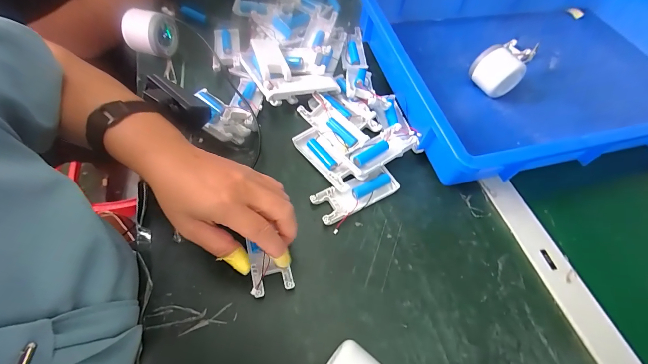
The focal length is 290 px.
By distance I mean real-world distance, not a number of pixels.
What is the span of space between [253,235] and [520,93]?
45.4cm

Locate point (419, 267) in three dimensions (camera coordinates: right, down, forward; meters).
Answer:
(0.105, 0.094, 0.323)

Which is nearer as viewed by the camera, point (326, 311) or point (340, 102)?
point (326, 311)

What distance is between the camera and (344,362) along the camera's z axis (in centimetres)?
23.0

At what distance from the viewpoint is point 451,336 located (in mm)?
289

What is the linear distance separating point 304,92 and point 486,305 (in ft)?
1.096

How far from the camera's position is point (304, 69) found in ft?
1.407

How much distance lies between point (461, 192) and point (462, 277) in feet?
0.351

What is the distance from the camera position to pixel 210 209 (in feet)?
0.774

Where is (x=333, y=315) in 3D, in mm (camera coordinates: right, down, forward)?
(10, 132, 292)

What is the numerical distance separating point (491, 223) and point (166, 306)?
0.366m

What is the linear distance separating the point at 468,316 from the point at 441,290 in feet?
0.109

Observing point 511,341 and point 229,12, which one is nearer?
point 511,341

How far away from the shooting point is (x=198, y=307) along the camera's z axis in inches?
11.20

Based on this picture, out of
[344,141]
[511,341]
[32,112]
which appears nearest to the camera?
[32,112]

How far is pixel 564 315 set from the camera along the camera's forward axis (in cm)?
30.8

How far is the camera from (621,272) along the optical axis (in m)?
0.451

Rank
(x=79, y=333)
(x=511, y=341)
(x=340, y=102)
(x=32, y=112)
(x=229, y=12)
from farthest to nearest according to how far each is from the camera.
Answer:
1. (x=229, y=12)
2. (x=340, y=102)
3. (x=511, y=341)
4. (x=32, y=112)
5. (x=79, y=333)

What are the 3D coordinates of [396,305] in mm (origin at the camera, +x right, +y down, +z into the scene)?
(74, 126, 300)

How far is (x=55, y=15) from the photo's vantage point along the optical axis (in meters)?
0.411

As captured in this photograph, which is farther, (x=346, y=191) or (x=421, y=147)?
(x=421, y=147)

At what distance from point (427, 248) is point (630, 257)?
1.204 feet

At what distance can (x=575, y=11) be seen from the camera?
580 millimetres
